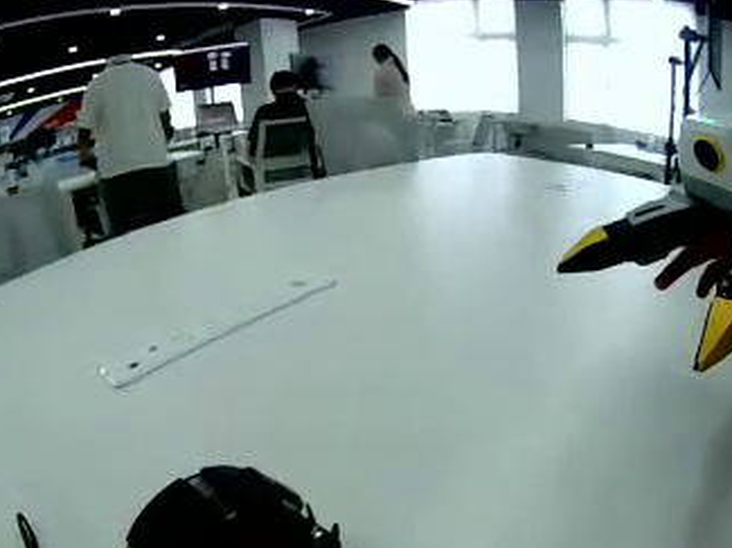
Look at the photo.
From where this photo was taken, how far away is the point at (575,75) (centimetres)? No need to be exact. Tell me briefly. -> Maybe 495 centimetres.
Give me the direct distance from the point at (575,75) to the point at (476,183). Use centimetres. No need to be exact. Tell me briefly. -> Somewhere around 487 centimetres.
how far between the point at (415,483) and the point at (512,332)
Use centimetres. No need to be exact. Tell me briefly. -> Around 22 centimetres.
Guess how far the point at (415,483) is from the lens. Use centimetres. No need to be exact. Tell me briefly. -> The depth is 27 centimetres.
